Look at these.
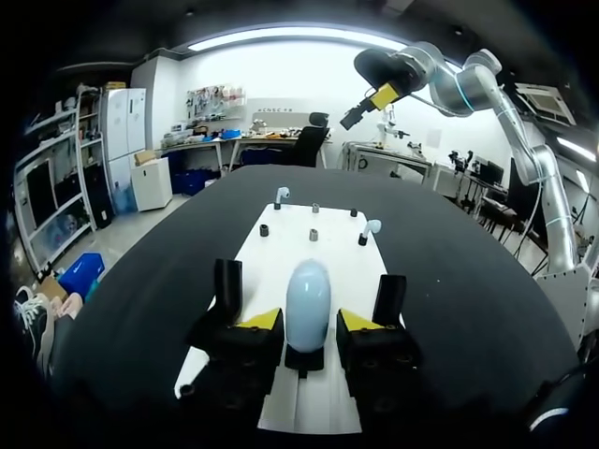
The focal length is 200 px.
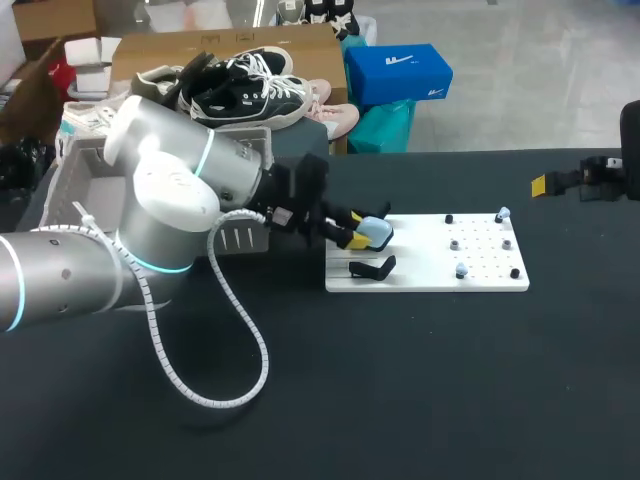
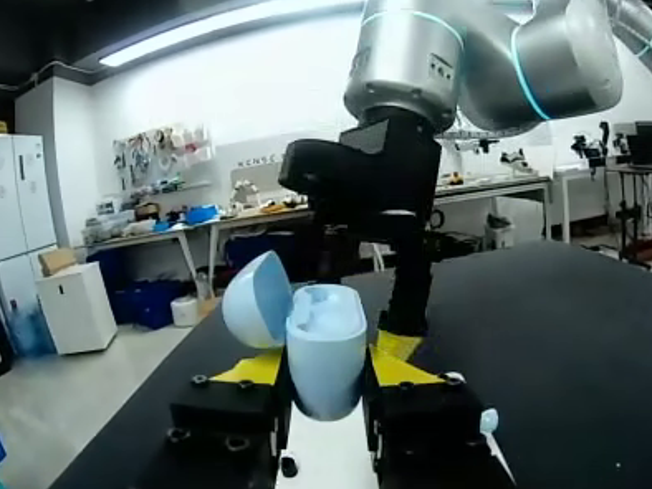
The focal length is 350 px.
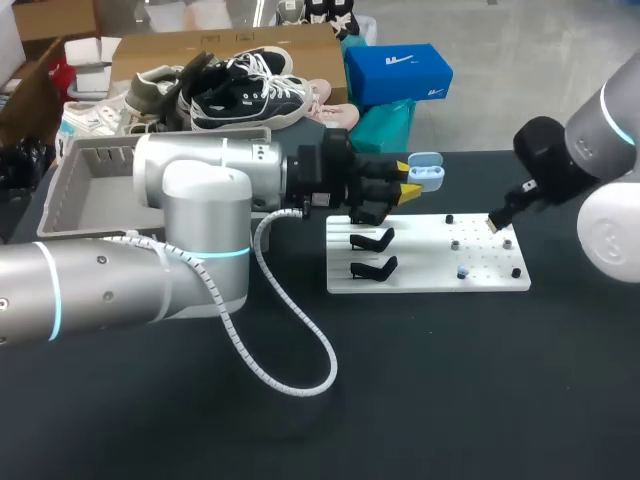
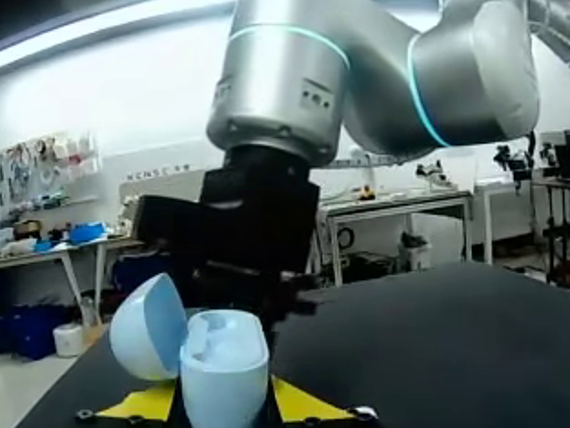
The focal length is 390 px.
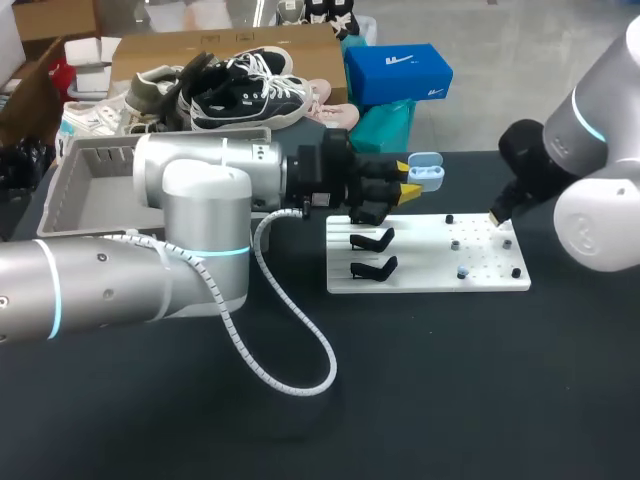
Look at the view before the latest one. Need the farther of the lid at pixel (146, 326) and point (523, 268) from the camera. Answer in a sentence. Between point (523, 268) and the lid at pixel (146, 326), the one that lies farther from the camera is point (523, 268).
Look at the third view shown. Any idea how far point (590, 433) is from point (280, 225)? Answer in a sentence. The 3D distance between point (590, 433) and point (280, 225) comes to 2.64 m.
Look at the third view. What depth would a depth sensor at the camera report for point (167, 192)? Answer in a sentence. The z-distance from the camera to point (167, 192) is 3.14 m.
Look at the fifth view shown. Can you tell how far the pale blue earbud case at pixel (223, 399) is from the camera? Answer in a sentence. The scene depth at the pale blue earbud case at pixel (223, 399) is 0.09 m.
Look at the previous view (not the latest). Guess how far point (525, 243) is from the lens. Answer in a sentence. From the lens, point (525, 243) is about 3.39 m away.
